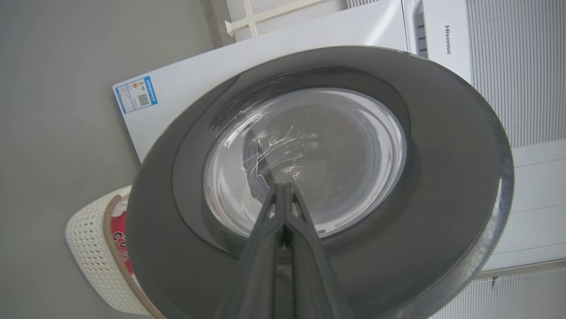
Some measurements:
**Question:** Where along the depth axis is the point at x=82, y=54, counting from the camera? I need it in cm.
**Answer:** Estimated at 50 cm.

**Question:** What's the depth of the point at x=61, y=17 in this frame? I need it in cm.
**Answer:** It's roughly 45 cm from the lens.

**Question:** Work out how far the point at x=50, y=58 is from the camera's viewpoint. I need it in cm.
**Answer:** The point at x=50, y=58 sits about 42 cm away.

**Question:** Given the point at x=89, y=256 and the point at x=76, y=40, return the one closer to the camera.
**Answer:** That would be the point at x=89, y=256.

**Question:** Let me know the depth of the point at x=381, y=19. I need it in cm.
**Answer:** Maybe 41 cm.

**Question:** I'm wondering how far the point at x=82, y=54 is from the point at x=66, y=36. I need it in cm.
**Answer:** roughly 5 cm

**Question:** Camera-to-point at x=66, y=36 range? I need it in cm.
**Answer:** Close to 46 cm.

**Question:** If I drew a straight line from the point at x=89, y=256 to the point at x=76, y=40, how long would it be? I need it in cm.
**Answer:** About 50 cm, straight-line.

